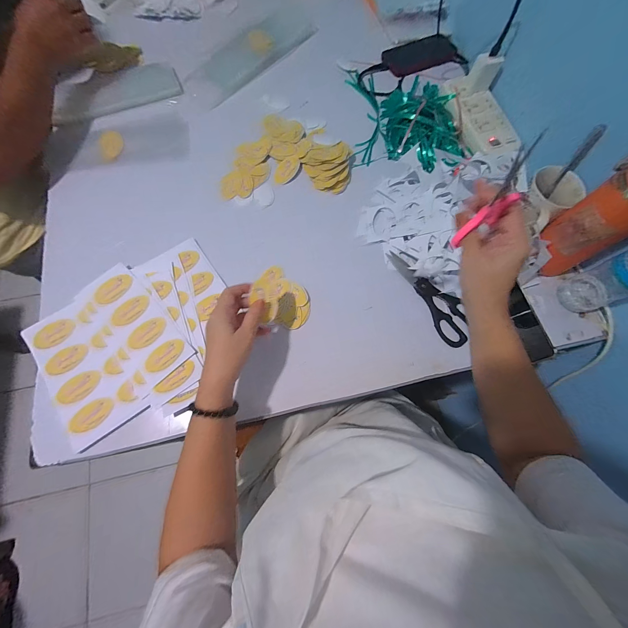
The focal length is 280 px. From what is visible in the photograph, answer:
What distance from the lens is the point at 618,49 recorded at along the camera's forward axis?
0.399 meters

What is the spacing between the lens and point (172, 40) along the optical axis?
0.690 metres

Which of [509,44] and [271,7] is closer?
[509,44]

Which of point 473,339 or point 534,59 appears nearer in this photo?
point 473,339

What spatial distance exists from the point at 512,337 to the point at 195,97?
76.8 centimetres

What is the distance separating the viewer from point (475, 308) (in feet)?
1.123

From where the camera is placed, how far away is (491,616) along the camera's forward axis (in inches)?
6.85

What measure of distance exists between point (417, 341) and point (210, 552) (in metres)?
0.380

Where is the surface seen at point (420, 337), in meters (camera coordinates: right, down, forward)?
(0.174, 0.038, 0.462)

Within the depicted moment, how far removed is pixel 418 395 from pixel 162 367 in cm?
93.5

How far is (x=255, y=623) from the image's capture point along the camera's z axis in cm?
18.9

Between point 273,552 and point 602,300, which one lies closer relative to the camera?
point 273,552

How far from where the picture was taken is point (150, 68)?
2.140 ft

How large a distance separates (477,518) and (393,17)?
1007 mm

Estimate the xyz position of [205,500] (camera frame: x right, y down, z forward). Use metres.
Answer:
(-0.123, 0.210, 0.320)

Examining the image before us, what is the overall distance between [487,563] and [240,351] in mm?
293

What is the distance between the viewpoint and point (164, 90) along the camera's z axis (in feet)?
2.078

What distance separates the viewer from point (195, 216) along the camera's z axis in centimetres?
52.9

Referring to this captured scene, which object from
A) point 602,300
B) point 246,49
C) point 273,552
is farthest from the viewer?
point 246,49

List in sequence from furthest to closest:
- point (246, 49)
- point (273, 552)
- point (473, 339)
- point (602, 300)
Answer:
point (246, 49) → point (602, 300) → point (473, 339) → point (273, 552)

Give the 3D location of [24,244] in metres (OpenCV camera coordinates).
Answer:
(-0.663, -0.159, 0.649)

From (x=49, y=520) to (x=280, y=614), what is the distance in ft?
4.496

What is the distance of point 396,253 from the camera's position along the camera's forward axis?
50.1cm
